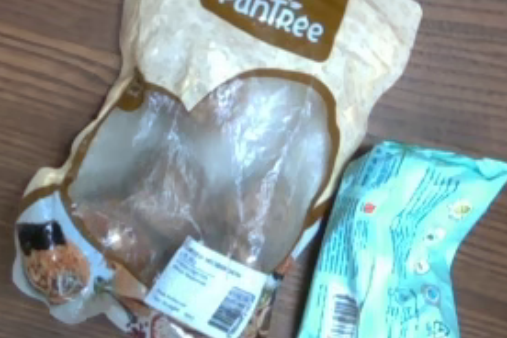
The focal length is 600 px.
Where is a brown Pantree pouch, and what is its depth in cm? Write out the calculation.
Pixel: (166, 225)
Edges: (109, 96), (327, 198)
Size in the image = sqrt((327 - 109)^2 + (198 - 96)^2) = 241 px
True size: about 11.9 cm
Distance = focal length * true size / size in the image = 600 * 11.9 / 241 = 29.6 cm
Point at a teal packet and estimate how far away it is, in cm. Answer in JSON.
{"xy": [419, 190], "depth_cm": 28.6}
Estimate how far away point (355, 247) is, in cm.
28.9
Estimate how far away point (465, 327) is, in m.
0.323
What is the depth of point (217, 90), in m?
0.277
